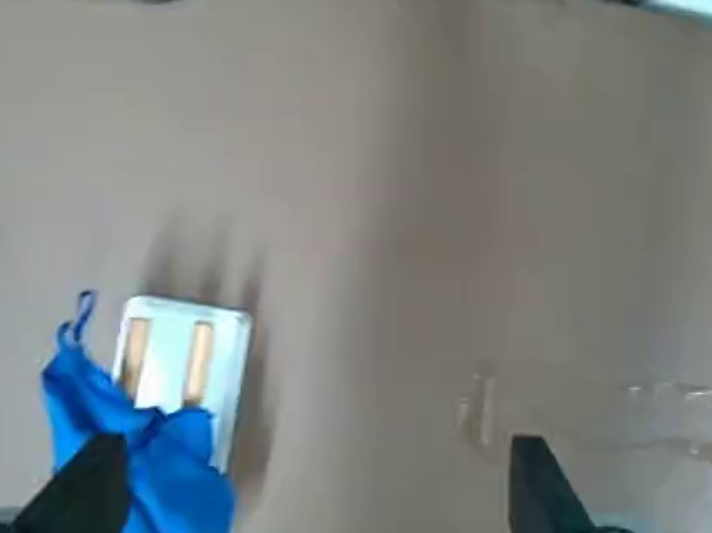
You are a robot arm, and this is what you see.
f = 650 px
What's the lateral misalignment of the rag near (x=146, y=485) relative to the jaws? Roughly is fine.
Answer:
Left by 13cm
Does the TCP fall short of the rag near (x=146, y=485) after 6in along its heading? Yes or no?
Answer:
Yes
